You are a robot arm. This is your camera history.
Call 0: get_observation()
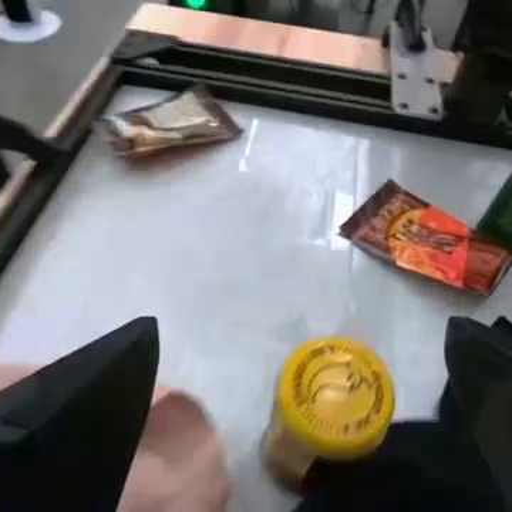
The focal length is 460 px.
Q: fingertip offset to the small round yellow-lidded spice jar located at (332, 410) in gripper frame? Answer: 0.016 meters right / 0.063 meters down / 0.055 meters forward
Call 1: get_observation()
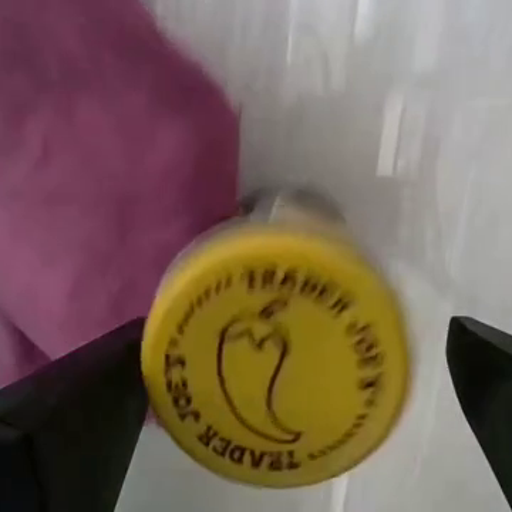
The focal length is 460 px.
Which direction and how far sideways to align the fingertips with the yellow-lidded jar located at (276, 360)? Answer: 0.008 meters left
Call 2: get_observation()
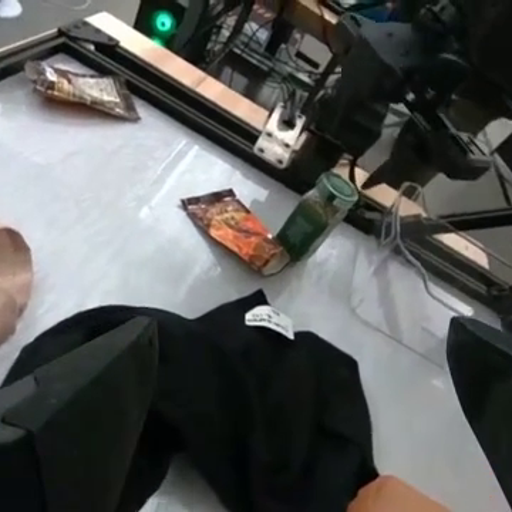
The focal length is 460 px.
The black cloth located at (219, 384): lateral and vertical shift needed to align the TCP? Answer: 0.043 meters left / 0.142 meters down
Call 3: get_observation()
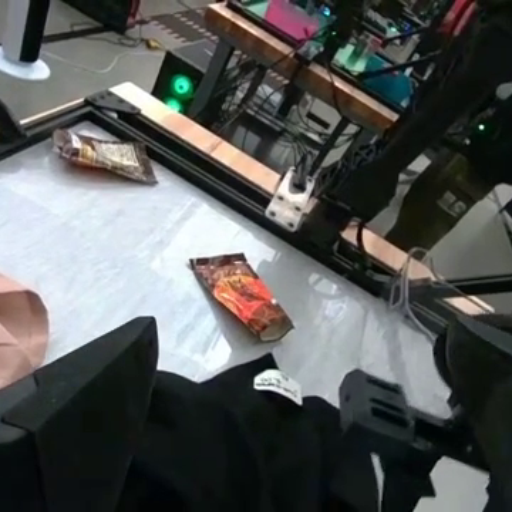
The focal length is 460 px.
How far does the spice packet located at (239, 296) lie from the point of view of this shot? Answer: 0.519 meters
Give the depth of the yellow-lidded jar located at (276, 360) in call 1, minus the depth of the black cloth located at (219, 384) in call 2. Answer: -0.254 meters
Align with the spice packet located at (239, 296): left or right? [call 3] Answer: left
